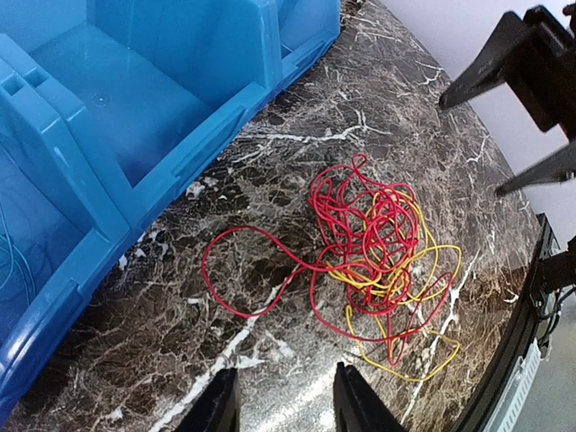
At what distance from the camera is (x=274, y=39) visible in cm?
19.7

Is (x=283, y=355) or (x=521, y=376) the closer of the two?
(x=283, y=355)

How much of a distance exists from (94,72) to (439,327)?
413 mm

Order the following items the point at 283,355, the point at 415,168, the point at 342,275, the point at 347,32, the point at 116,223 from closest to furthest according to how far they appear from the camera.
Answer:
the point at 116,223, the point at 283,355, the point at 342,275, the point at 415,168, the point at 347,32

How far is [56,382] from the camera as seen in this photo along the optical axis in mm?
137

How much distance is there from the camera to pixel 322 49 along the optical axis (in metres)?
0.29

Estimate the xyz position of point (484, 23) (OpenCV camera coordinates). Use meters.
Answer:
(0.453, -0.429, 0.486)

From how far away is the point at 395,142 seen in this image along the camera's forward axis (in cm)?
35.4

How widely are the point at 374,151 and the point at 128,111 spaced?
0.835ft

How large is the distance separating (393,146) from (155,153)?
26.8 centimetres

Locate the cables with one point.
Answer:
(378, 261)

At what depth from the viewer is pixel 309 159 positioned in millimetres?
284

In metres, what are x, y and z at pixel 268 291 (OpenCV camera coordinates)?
(-0.009, 0.054, 0.220)

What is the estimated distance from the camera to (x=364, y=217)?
0.28 meters

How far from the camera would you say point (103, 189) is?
0.390 feet

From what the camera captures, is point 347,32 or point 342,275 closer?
point 342,275

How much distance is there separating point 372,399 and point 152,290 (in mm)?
160

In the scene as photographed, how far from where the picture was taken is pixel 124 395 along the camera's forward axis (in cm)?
15.4

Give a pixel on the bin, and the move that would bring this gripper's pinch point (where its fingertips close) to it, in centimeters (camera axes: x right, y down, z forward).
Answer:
(244, 54), offset (-2.8, -17.1, 10.8)
